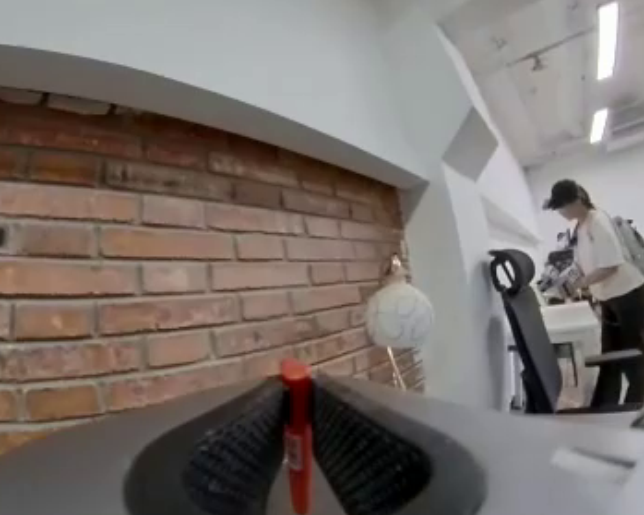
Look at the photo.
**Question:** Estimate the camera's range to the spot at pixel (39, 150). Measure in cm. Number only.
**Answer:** 28.1

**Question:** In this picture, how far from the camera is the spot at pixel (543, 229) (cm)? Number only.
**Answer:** 464.8

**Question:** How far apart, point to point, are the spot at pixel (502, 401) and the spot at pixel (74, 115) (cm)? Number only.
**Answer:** 150.6

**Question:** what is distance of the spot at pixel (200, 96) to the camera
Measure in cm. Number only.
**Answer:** 37.8

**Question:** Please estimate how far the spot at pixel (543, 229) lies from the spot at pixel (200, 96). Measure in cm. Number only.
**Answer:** 615.2

